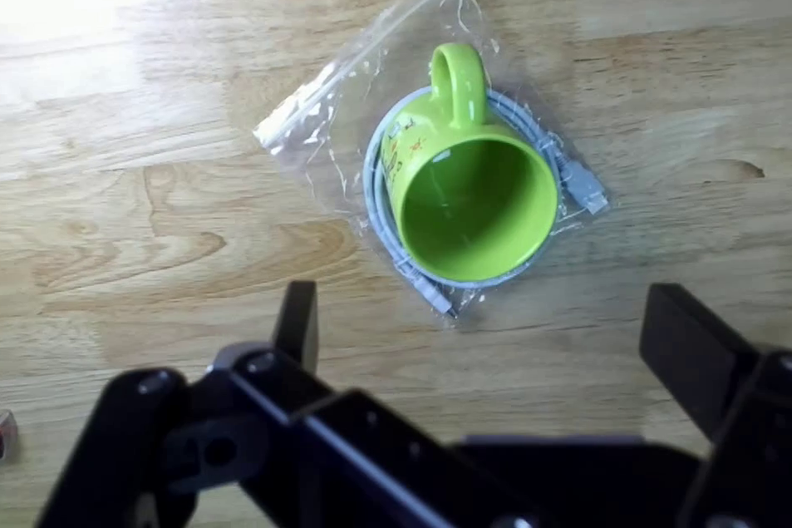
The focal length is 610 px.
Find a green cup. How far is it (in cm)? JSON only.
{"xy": [471, 185], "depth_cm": 41.0}
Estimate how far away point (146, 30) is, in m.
0.39
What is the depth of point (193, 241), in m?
0.43
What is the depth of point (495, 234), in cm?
36.6
